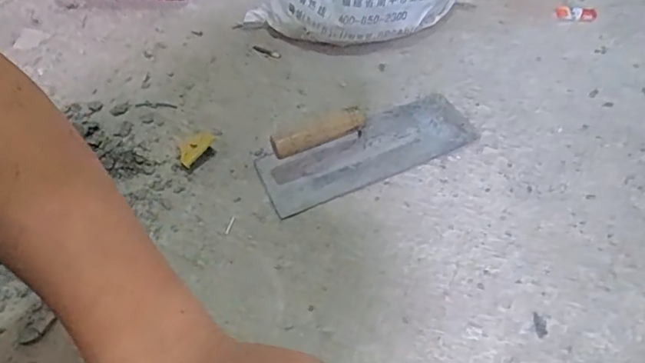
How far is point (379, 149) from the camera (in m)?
0.64
